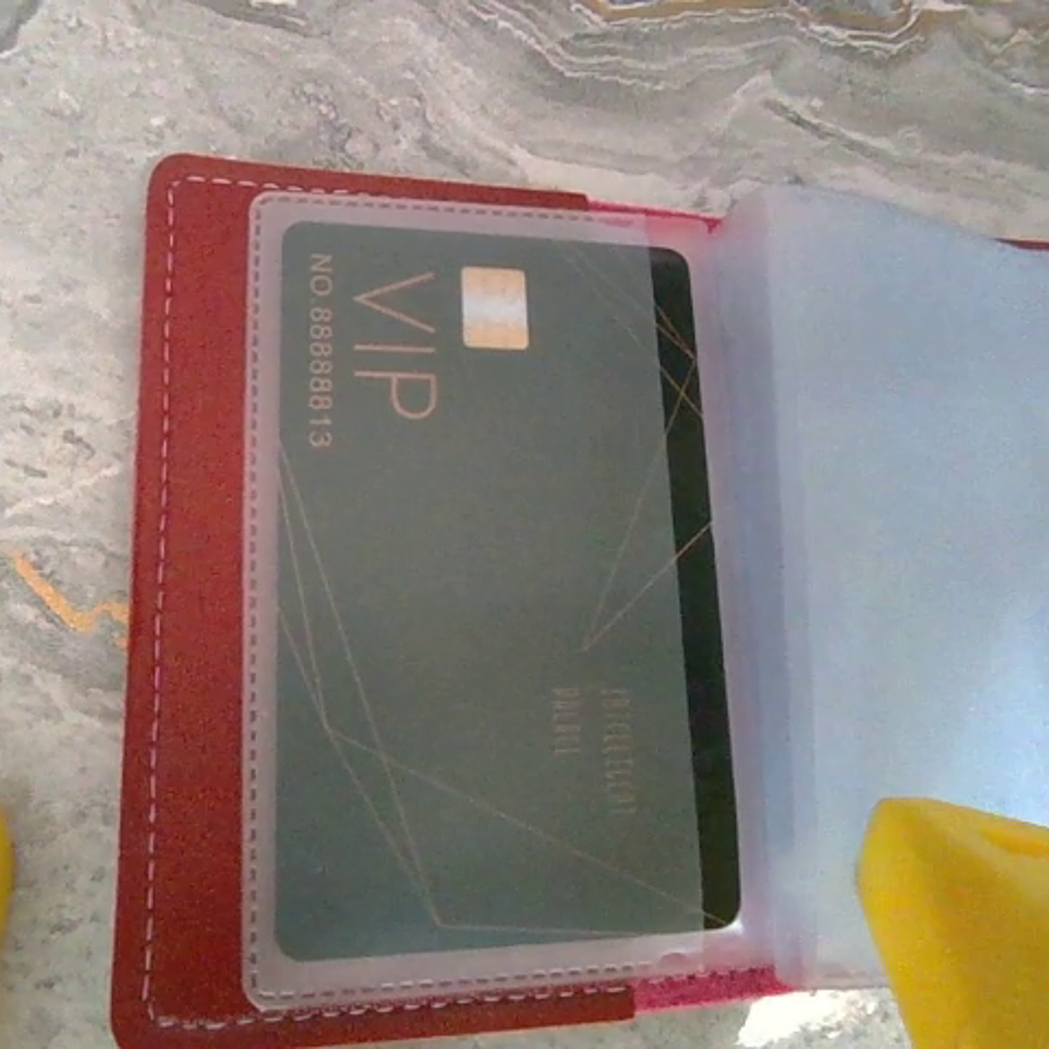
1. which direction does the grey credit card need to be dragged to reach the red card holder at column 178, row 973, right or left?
left
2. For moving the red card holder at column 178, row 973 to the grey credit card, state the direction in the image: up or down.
up
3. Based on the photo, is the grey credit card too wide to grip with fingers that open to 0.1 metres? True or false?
false
